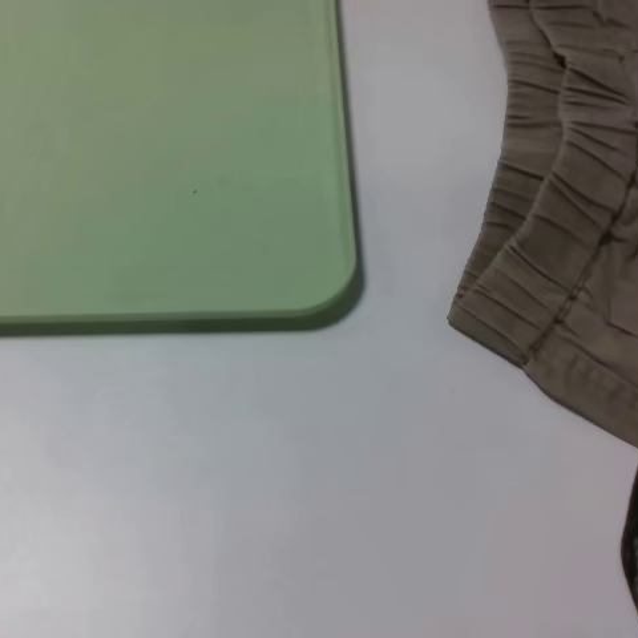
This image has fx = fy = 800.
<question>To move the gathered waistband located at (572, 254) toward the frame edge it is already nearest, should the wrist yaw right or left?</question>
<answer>left</answer>
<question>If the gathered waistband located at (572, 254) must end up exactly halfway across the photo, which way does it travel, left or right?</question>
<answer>left</answer>
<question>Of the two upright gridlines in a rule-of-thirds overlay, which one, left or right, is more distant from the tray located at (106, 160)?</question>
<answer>right</answer>
